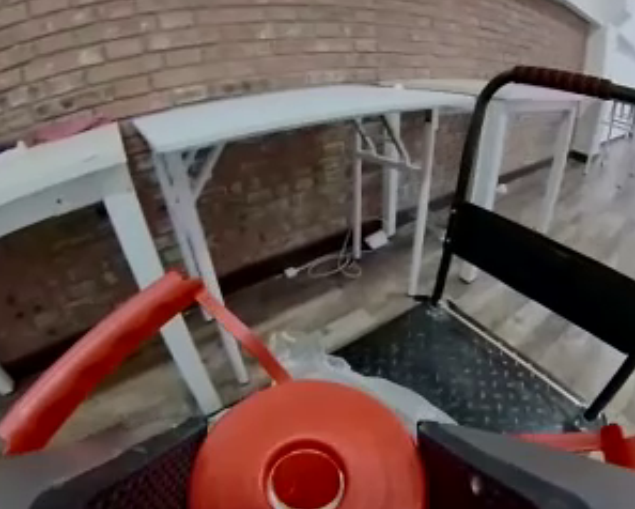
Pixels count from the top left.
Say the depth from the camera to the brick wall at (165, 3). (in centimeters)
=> 77.8
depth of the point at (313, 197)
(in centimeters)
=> 137.6
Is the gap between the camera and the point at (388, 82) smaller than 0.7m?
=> nope
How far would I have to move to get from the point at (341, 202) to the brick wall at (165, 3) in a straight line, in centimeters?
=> 102.5
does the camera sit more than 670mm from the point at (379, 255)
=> yep
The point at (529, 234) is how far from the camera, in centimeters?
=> 59.6
